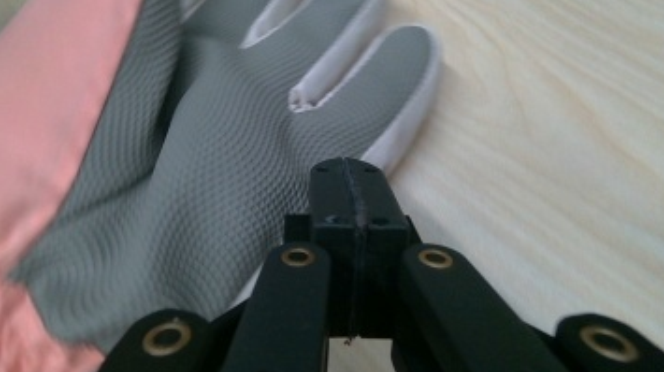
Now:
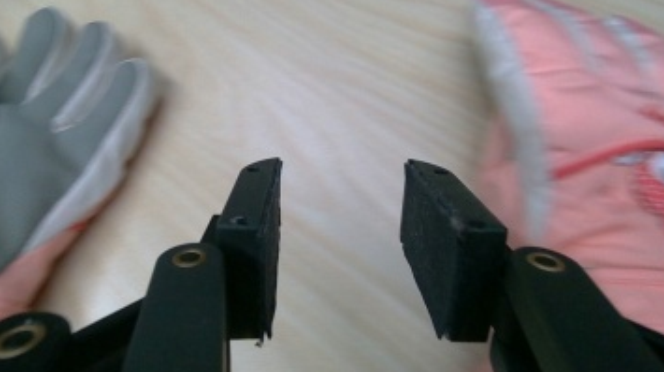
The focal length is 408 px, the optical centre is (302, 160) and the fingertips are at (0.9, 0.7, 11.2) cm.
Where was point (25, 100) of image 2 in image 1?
[245, 41]
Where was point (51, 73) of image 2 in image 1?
[283, 11]
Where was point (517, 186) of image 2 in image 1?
out of view
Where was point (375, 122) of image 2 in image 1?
out of view
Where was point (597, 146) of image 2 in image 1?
out of view
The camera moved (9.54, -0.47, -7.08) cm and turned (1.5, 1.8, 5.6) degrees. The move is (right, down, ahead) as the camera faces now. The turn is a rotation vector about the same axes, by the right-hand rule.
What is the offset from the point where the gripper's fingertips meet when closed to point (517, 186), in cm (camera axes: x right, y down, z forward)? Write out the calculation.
Match in image 1: out of view, so can't triangulate
Depth ≈ 14.6 cm
Right of the camera = (x - centre x) · depth / focal length = (517 - 302) · 14.6 / 408 = 7.7 cm
Down from the camera = (y - centre y) · depth / focal length = (186 - 160) · 14.6 / 408 = 0.9 cm
Offset = (right, down, depth) - fingertips = (7.7, 0.9, 14.6) - (0.9, 0.7, 11.2) = (6.8, 0.2, 3.4) cm
If I closed now, would that point be between the fingertips? no
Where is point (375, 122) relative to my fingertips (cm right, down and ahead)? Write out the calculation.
Match in image 1: out of view, so can't triangulate
Depth ≈ 20.1 cm
Right of the camera = (x - centre x) · depth / focal length = (375 - 302) · 20.1 / 408 = 3.6 cm
Down from the camera = (y - centre y) · depth / focal length = (122 - 160) · 20.1 / 408 = -1.9 cm
Offset = (right, down, depth) - fingertips = (3.6, -1.9, 20.1) - (0.9, 0.7, 11.2) = (2.7, -2.6, 8.9) cm
If I closed now, would that point be between the fingertips? no
